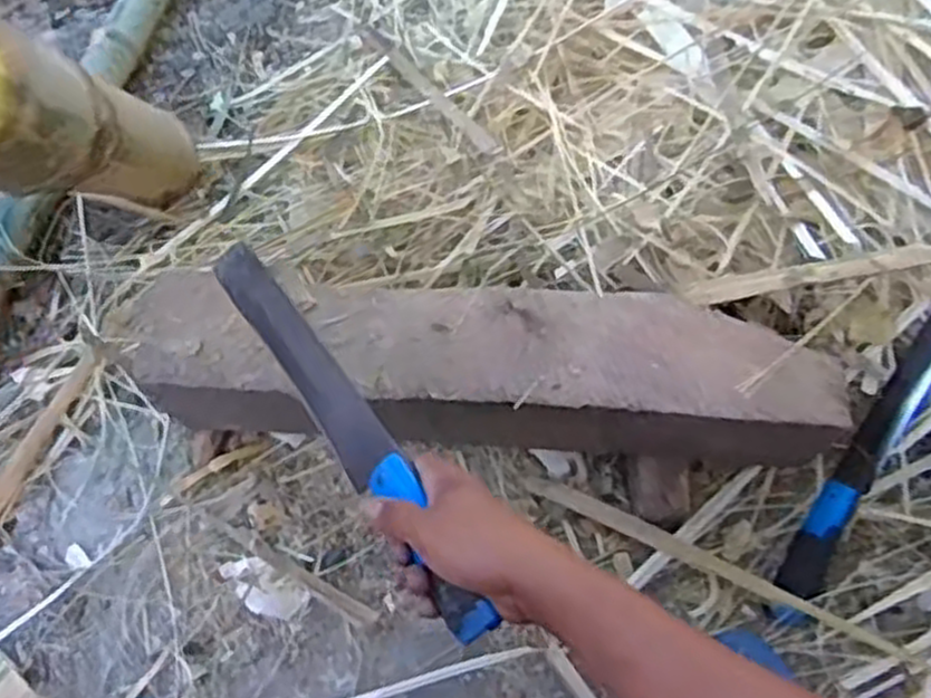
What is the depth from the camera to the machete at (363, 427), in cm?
60.7
